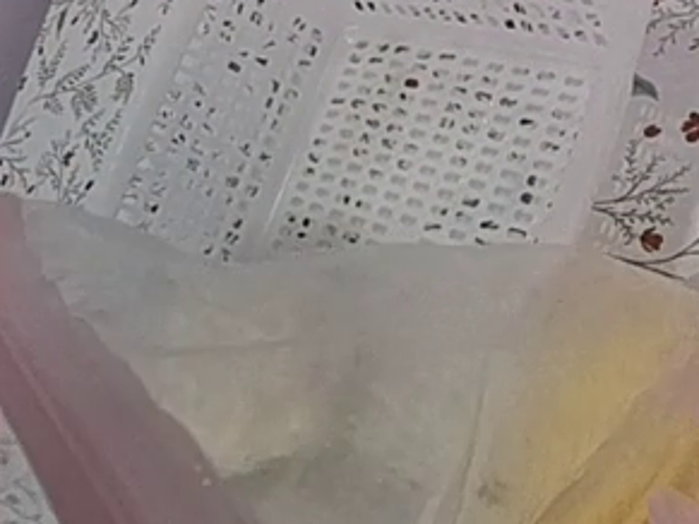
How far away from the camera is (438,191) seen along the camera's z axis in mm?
438

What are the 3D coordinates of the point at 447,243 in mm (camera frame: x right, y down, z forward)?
(51, -10, 423)

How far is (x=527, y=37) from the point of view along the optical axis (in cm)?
42.0

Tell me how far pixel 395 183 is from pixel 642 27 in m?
0.195

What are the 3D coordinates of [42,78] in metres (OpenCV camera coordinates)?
(-0.280, -0.174, 0.708)

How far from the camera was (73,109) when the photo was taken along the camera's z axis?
66.0cm

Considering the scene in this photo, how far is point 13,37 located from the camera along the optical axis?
77.4cm

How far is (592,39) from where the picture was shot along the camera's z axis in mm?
391

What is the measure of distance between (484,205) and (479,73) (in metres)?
0.078

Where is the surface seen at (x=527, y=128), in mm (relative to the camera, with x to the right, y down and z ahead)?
(92, -70, 417)

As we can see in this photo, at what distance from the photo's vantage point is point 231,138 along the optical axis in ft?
1.760

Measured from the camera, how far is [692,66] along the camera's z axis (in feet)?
1.233

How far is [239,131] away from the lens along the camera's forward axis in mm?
535

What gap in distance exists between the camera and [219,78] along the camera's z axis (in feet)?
1.836
